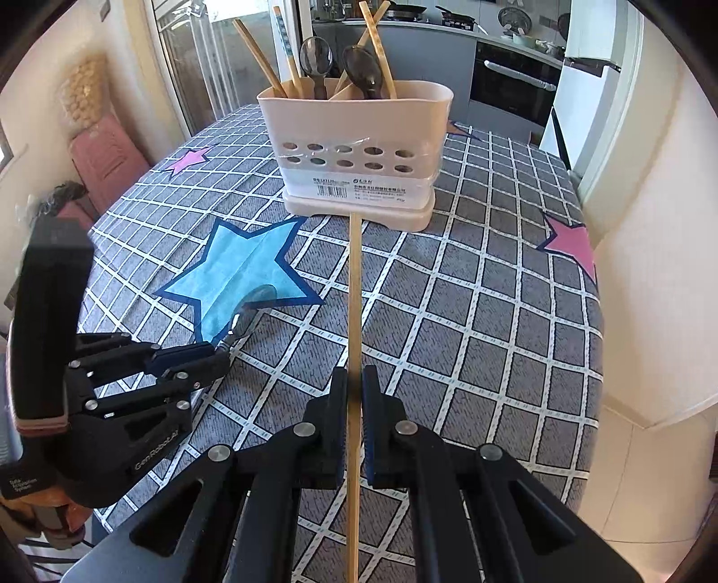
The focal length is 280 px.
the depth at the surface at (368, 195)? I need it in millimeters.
It's roughly 233 mm from the lens.
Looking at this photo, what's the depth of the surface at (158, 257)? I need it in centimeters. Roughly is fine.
Estimated at 26 cm.
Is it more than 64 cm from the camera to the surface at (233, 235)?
No
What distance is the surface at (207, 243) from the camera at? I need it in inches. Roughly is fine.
About 10 in.
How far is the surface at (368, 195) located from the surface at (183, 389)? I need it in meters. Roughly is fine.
0.21 m or so.
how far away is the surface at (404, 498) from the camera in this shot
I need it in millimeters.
Depth: 139 mm.
